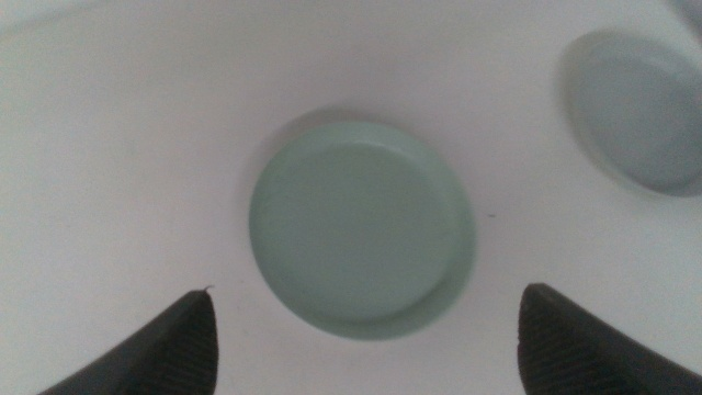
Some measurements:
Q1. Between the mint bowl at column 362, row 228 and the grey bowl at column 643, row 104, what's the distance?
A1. 343 millimetres

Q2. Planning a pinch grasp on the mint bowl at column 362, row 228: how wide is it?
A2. 183 millimetres

